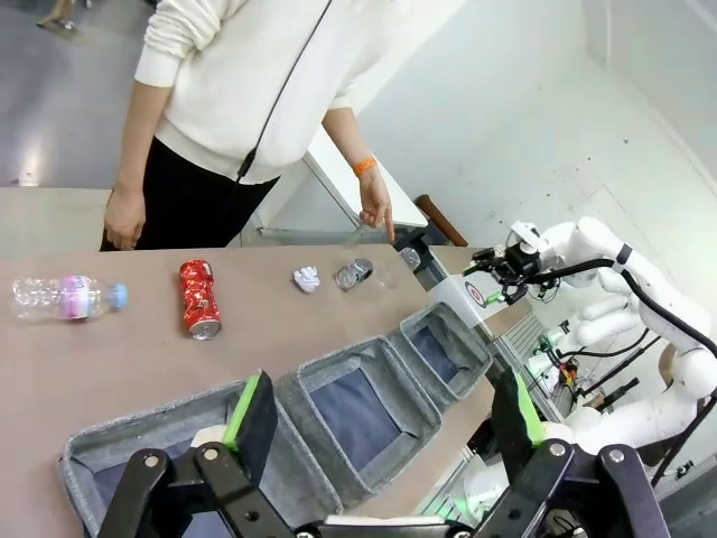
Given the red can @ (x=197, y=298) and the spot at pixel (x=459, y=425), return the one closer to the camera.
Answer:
red can @ (x=197, y=298)
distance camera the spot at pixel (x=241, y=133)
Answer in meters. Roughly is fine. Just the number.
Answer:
0.7
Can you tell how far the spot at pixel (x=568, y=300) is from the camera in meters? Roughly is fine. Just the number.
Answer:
3.0
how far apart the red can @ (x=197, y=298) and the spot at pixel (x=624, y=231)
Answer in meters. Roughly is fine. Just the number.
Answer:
3.4
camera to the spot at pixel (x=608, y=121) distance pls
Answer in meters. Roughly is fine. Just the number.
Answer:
2.8
